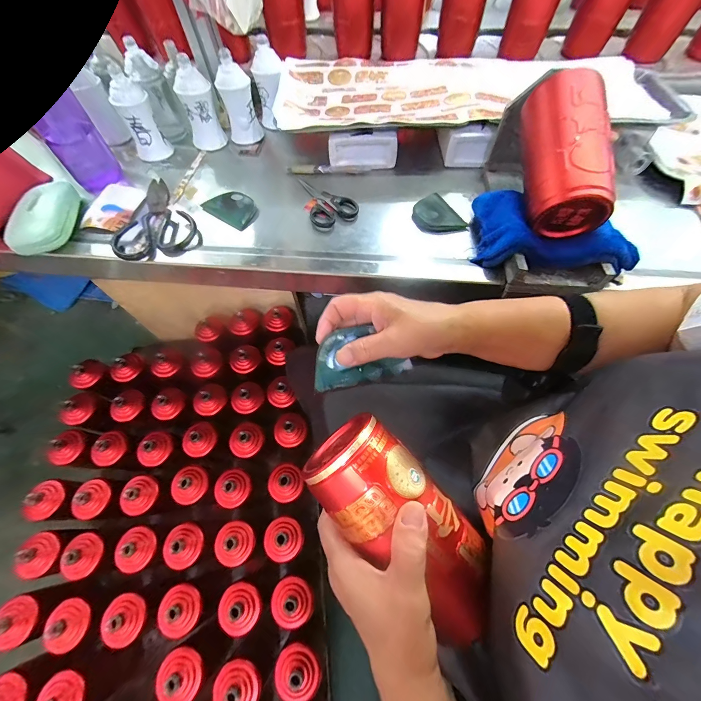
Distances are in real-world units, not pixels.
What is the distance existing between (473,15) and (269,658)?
1.359m

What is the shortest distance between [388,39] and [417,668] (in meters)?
0.910

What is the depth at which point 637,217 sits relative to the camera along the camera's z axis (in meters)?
0.472

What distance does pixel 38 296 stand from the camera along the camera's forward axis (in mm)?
1163

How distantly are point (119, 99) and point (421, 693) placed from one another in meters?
0.752

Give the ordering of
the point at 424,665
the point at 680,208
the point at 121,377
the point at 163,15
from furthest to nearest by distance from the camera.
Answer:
the point at 121,377, the point at 163,15, the point at 680,208, the point at 424,665

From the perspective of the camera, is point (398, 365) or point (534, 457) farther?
point (398, 365)

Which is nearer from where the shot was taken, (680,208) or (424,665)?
(424,665)

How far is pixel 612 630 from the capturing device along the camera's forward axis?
136 millimetres

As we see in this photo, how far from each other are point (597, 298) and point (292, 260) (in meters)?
0.332

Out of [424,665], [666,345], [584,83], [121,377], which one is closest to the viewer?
[424,665]

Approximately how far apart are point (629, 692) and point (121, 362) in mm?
975

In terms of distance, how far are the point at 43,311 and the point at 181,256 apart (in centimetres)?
125.2

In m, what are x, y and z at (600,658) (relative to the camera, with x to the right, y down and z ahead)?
(0.110, 0.136, 0.135)

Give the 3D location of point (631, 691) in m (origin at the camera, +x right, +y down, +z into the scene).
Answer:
(0.113, 0.136, 0.123)

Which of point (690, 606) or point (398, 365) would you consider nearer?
point (690, 606)

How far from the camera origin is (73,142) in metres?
0.451

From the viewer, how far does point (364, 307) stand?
0.280m

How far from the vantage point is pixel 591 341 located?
26.1cm

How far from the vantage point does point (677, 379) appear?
18.0 cm

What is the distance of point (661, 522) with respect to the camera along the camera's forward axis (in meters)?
0.139

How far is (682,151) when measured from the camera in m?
0.504

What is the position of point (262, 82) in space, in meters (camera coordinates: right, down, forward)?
(-0.149, -0.453, 0.517)
